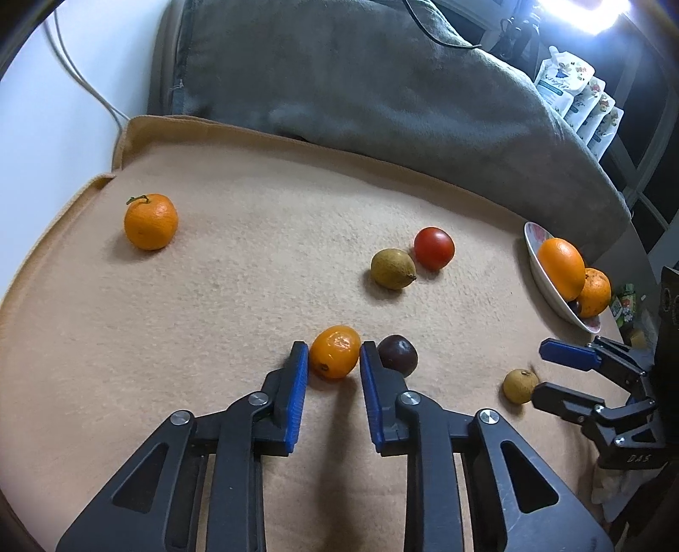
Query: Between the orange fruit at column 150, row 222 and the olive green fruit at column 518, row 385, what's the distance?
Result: 249 millimetres
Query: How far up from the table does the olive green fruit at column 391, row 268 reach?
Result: 20 millimetres
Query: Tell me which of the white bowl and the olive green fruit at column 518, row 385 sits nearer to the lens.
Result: the olive green fruit
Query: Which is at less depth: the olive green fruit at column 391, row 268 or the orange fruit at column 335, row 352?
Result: the orange fruit
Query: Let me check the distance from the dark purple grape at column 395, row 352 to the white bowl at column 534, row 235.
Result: 311 millimetres
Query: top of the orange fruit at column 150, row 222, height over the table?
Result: 25 millimetres
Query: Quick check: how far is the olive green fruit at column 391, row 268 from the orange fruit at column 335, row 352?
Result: 67 millimetres
